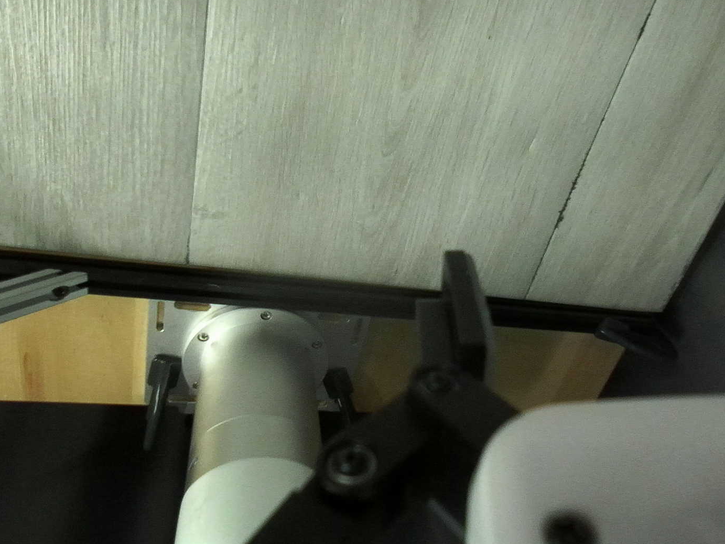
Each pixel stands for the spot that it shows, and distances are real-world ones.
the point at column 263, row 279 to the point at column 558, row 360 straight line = 13 inches
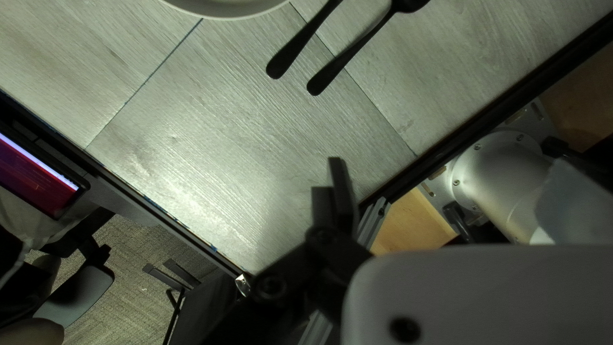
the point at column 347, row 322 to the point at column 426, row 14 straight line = 16 inches
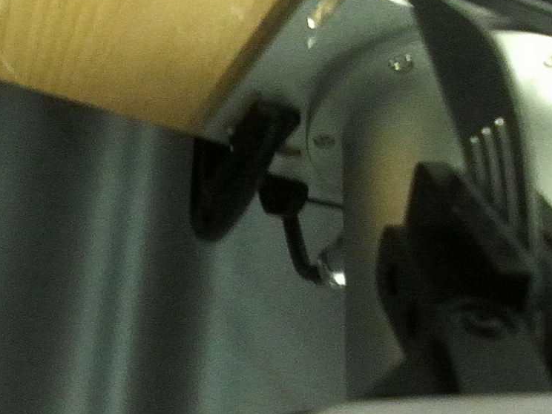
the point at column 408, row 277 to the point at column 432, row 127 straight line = 7 inches
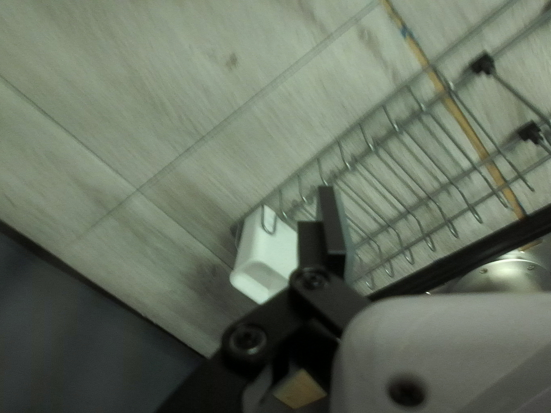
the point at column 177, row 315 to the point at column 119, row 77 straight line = 13 inches
